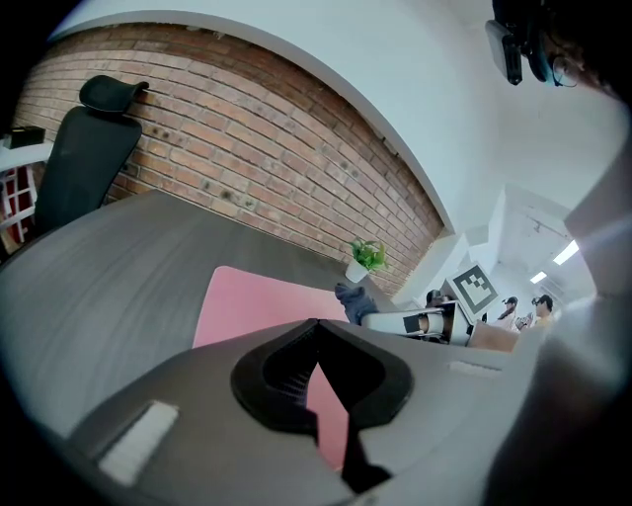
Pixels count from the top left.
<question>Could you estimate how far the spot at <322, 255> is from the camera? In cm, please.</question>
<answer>80.7 centimeters</answer>
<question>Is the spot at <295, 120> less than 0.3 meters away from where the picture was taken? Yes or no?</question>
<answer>no</answer>
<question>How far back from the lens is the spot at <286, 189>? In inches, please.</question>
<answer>23.6 inches</answer>
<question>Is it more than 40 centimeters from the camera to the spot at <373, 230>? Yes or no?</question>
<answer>yes</answer>
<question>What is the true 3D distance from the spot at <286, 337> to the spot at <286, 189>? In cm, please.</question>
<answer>61.6 centimeters</answer>
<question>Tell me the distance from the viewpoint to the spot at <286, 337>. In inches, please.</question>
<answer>3.0 inches</answer>
